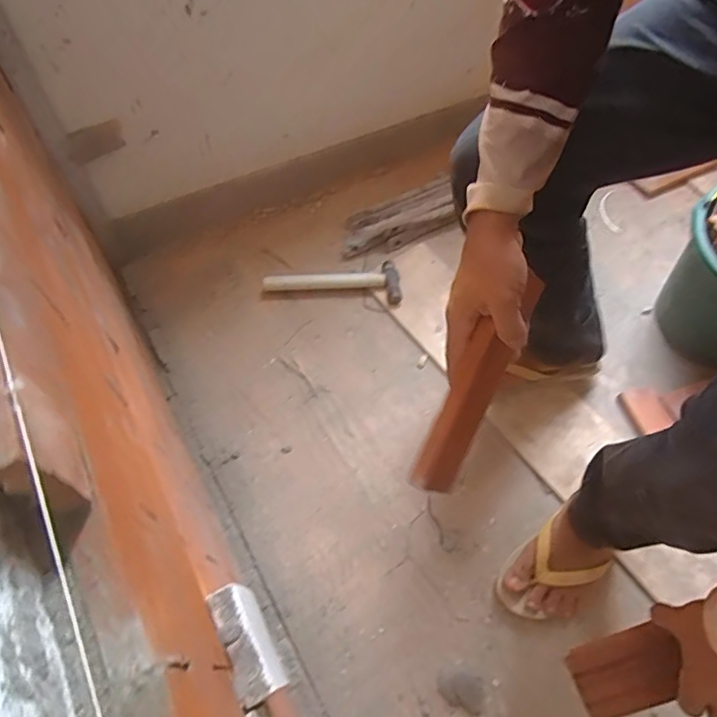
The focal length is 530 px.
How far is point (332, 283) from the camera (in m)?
0.994
